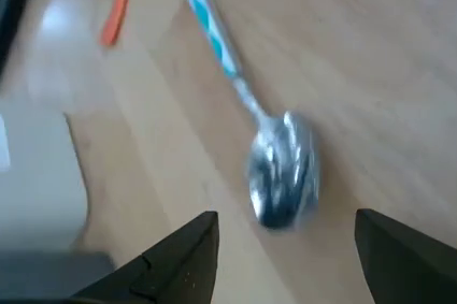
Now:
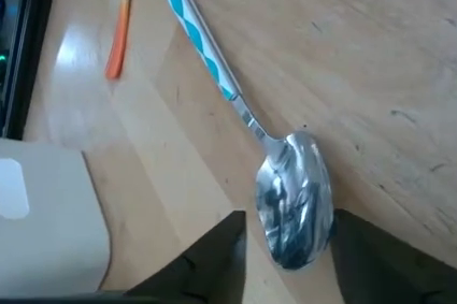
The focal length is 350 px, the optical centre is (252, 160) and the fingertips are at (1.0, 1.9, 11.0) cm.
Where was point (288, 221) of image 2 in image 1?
[279, 188]
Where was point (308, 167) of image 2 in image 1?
[299, 143]
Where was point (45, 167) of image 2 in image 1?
[27, 124]
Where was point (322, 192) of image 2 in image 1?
[311, 165]
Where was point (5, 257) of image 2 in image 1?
out of view
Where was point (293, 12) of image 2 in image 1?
[298, 5]
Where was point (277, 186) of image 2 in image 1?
[270, 157]
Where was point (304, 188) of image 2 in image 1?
[297, 160]
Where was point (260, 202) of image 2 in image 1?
[254, 171]
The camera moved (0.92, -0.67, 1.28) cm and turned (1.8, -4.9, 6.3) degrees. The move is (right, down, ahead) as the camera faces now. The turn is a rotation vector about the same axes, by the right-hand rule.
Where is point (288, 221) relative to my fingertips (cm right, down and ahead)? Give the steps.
Same point in image 1: (279, 188)
Lens distortion: small
Corrected for the turn = (279, 188) rotated by (-1.8, 4.9, -6.3) degrees = (313, 195)
Disparity in y = 195 - 221 = -26 px
Pixels from centre = 195 - 160 = 35 px
Depth = (focal length * move down - pixels from centre * move ahead) / disparity = (350 * (-0.67) - 35 * 1.28) / (-26) = (-234.5 - 44.8) / (-26) = -279.3 / (-26) = 10.7 cm
Right of the camera = (x - centre x) * depth / focal length = (288 - 252) * 10.7 / 350 = 1.1 cm
Down from the camera = (y - centre y) * depth / focal length = (221 - 160) * 10.7 / 350 = 1.9 cm
From the fingertips = (right, down, depth) - fingertips = (1.1, 1.9, 10.7) - (1.0, 1.9, 11.0) = (0.1, 0.0, -0.3) cm
Between the fingers? yes
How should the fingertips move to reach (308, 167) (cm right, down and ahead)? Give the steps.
Same point in image 1: (299, 143)
Lens distortion: small
Corrected for the turn = (299, 143) rotated by (-1.8, 4.9, -6.3) degrees = (328, 147)
Disparity in x = 328 - 308 = 20 px
Pixels from centre = 328 - 252 = 76 px
Depth = (focal length * move right - pixels from centre * move ahead) / disparity = (350 * 0.92 - 76 * 1.28) / 20 = (322 - 97.28) / 20 = 224.72 / 20 = 11.2 cm
Right of the camera = (x - centre x) * depth / focal length = (308 - 252) * 11.2 / 350 = 1.8 cm
Down from the camera = (y - centre y) * depth / focal length = (167 - 160) * 11.2 / 350 = 0.2 cm
From the fingertips = (right, down, depth) - fingertips = (1.8, 0.2, 11.2) - (1.0, 1.9, 11.0) = (0.8, -1.7, 0.2) cm
Between the fingers? maybe
